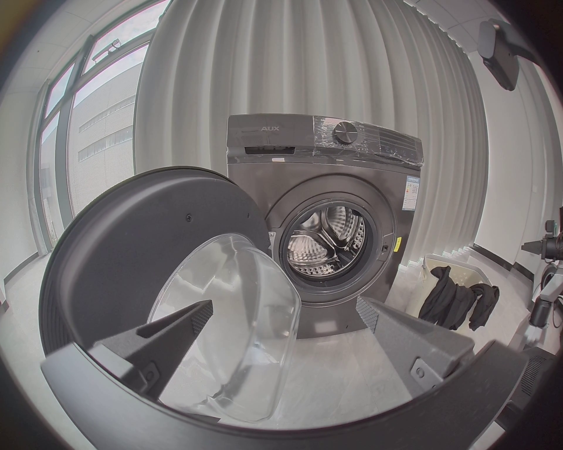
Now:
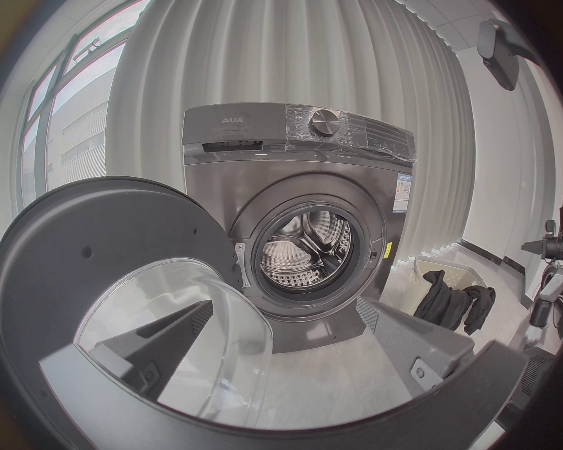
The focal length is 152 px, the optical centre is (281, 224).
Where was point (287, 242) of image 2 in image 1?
[306, 236]
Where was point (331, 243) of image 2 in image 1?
[346, 239]
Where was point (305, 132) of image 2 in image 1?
[329, 140]
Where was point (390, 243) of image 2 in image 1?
[399, 238]
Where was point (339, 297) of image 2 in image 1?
[353, 285]
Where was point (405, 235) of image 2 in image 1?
[416, 236]
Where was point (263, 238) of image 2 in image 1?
[290, 229]
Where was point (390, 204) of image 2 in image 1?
[400, 203]
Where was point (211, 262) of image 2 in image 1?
[255, 242]
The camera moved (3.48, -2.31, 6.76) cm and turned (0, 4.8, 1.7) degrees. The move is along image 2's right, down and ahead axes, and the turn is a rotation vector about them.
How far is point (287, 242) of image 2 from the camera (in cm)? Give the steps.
Match in image 1: (306, 236)
Lens distortion: small
With the camera's turn undone = (306, 236) rotated by (0, -4.8, -1.7) degrees = (293, 235)
Disparity in y = 235 - 242 = -7 px, too small to triangulate
Depth by eye: about 68.5 cm
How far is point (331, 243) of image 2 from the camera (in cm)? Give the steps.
Match in image 1: (346, 239)
Lens distortion: small
With the camera's turn undone = (346, 239) rotated by (0, -4.8, -1.7) degrees = (332, 237)
Disparity in y = 237 - 243 = -6 px, too small to triangulate
Depth by eye: about 71.3 cm
